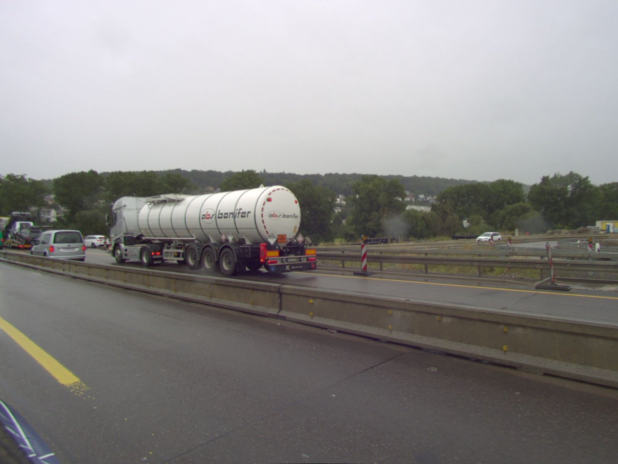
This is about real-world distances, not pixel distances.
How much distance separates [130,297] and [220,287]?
13.7 feet

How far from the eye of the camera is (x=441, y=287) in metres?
10.9

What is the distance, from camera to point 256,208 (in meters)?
13.7

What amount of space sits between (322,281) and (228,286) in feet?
17.6

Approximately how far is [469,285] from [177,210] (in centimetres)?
1286

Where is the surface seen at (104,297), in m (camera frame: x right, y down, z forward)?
(-5.02, 1.57, 9.63)

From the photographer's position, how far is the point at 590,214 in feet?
63.3

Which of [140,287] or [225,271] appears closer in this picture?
[140,287]

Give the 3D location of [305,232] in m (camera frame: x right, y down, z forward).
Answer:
(-0.12, 0.02, 14.22)

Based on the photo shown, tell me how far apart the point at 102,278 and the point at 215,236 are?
15.1ft

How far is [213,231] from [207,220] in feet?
1.52

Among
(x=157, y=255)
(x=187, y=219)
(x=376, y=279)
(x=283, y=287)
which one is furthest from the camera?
(x=157, y=255)

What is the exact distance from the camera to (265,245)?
1438cm

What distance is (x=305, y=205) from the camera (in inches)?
554

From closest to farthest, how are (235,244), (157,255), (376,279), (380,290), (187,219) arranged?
1. (380,290)
2. (376,279)
3. (235,244)
4. (187,219)
5. (157,255)

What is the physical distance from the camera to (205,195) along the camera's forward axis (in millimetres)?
17251

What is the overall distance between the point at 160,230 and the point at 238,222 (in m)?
6.39

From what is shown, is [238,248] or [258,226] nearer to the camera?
[258,226]

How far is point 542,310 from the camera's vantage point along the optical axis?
11766 mm

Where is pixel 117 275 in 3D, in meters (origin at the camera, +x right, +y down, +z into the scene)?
(-5.76, 1.26, 11.78)

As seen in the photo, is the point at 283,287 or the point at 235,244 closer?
the point at 283,287

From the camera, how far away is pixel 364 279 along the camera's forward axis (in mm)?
12974

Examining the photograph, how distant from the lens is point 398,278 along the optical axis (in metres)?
13.8
